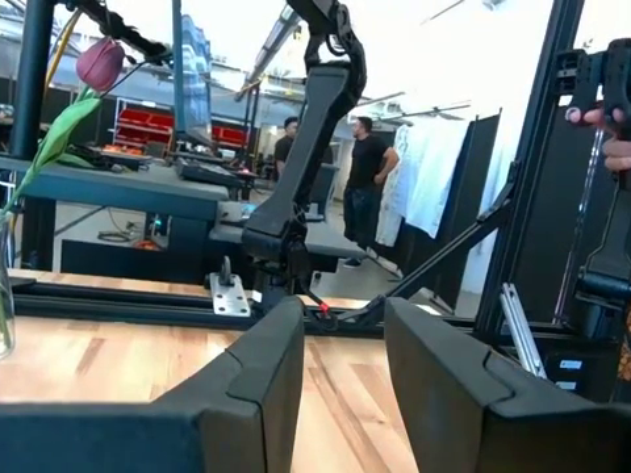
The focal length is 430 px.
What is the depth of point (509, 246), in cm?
66.6
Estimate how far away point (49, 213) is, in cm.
192.6
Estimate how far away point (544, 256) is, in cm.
270.3
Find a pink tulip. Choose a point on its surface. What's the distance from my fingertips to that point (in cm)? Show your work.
Where the fingertips would meet: pixel (347, 315), depth ≈ 11.0 cm
Pink tulip: pixel (97, 65), depth ≈ 36.6 cm
Ahead = object depth - fingertip depth = 36.6 - 11.0 = 25.6 cm
Right of the fingertips ≈ -19.2 cm
Down from the fingertips ≈ -17.1 cm
Total distance = √(ahead² + right² + down²) = √(25.6² + (-19.2)² + (-17.1)²) = 36.3 cm
